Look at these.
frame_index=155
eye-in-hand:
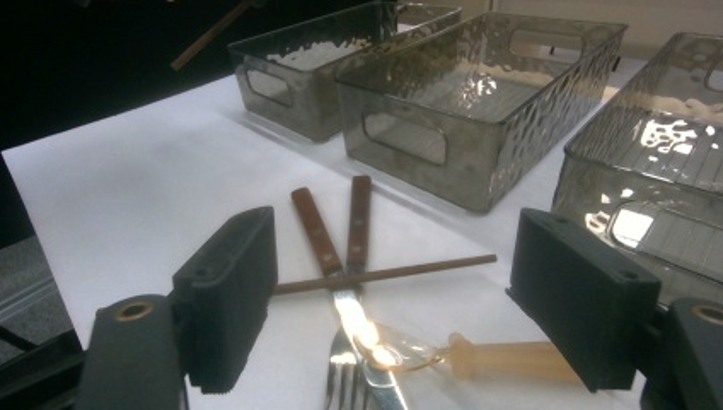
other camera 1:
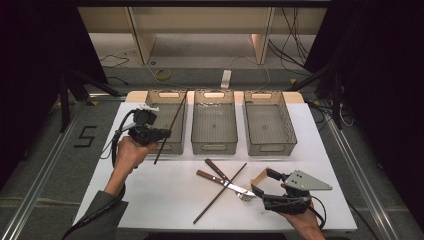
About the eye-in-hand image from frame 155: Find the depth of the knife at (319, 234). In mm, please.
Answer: 263 millimetres
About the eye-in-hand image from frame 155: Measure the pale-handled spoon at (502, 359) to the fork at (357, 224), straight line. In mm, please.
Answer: 130 millimetres
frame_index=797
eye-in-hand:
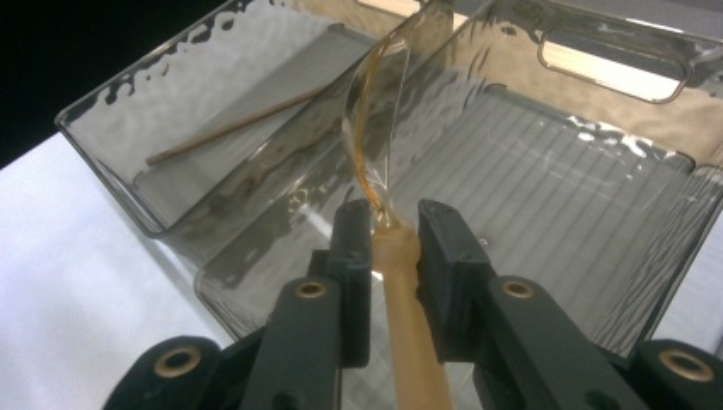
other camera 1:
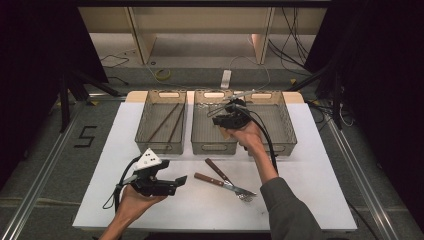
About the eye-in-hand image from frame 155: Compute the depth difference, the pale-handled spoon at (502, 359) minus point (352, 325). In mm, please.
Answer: -34 millimetres
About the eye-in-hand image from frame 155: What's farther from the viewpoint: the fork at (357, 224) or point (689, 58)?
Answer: Point (689, 58)
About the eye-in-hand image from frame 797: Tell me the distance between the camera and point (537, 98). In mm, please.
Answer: 283 millimetres
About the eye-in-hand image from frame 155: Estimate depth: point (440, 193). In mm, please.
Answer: 294 millimetres
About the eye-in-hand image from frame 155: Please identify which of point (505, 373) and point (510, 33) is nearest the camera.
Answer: Point (505, 373)
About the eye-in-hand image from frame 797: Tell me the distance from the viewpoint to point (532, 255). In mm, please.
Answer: 222 millimetres
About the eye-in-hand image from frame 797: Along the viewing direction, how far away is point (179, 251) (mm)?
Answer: 204 millimetres
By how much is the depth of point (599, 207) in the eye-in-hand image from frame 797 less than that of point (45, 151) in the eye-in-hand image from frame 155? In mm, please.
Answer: 195 millimetres
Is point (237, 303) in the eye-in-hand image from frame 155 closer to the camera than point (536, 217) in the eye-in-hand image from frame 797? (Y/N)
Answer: Y
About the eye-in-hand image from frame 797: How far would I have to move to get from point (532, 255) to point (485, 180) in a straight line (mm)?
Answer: 61 millimetres
